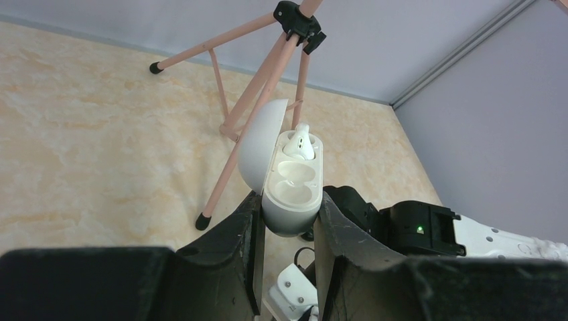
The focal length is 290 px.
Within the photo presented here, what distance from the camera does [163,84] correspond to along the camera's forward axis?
550 millimetres

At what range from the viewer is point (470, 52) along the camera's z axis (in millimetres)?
889

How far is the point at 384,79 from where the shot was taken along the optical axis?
944 millimetres

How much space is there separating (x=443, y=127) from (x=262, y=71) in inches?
30.52

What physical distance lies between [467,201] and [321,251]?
960 millimetres

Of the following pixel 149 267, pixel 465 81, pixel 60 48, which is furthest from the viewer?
pixel 465 81

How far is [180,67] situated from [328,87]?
459 mm

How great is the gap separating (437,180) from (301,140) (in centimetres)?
96.7

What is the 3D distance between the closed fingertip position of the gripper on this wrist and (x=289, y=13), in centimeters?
28.3

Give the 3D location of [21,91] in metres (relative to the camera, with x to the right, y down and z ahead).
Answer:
(-0.384, -0.098, 0.411)

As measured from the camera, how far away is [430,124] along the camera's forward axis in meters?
0.990

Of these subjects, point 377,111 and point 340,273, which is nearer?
point 340,273

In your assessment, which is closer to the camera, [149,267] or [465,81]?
[149,267]

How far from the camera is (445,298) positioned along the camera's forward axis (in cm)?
3.0

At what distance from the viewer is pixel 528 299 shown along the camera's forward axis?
1.20 inches

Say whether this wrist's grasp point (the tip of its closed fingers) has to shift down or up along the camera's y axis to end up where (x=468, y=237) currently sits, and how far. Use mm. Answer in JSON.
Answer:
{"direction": "down", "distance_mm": 66}

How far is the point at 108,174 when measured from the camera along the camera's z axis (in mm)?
417

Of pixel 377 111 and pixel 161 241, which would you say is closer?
pixel 161 241

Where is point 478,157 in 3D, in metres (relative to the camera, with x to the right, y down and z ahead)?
(0.575, -0.009, 0.868)

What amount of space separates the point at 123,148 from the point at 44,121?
0.348 ft

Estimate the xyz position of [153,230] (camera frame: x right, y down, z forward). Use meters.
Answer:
(-0.194, 0.100, 0.413)

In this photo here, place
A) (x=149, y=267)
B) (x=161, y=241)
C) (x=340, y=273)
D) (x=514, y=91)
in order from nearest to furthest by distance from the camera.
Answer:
(x=149, y=267) < (x=340, y=273) < (x=161, y=241) < (x=514, y=91)

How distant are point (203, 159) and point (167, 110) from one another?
4.51 inches

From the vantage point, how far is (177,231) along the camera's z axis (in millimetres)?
429

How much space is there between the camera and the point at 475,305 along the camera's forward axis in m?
0.030

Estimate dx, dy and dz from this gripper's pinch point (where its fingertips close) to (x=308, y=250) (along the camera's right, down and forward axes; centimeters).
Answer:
(3.7, 14.8, 38.7)

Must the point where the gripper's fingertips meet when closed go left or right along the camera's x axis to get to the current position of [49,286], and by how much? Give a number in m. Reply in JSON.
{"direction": "left", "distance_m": 0.026}
